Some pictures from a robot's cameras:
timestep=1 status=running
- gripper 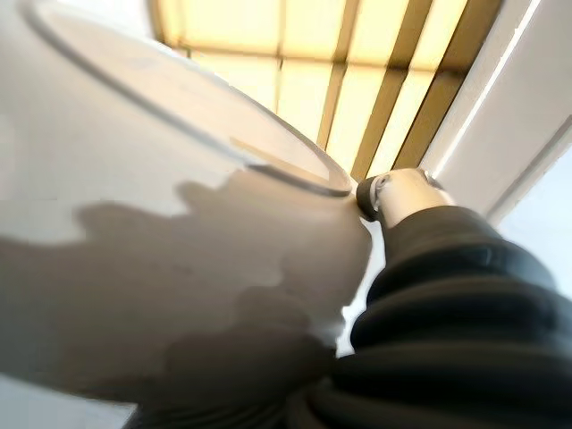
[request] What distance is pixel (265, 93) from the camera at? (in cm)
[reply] 63
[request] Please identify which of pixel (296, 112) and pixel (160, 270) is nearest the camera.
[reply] pixel (160, 270)
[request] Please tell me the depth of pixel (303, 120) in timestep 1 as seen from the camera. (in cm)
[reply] 68
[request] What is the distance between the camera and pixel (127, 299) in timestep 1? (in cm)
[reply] 5
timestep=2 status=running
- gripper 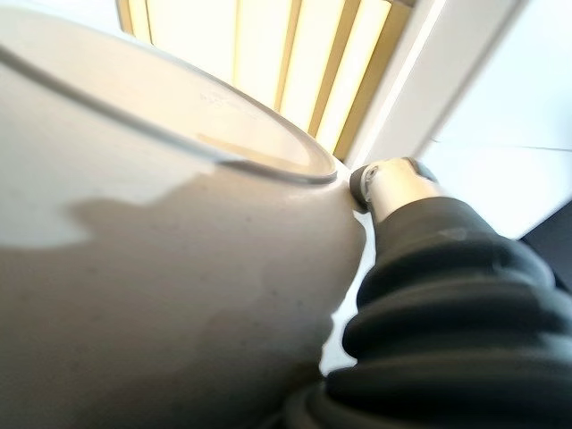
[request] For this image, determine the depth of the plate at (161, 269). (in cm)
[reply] 6
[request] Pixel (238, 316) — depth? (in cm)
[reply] 6
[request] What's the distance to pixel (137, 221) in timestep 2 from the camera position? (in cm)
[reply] 6
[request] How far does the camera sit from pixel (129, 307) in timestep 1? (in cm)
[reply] 5
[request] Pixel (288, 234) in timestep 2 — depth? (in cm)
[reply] 8
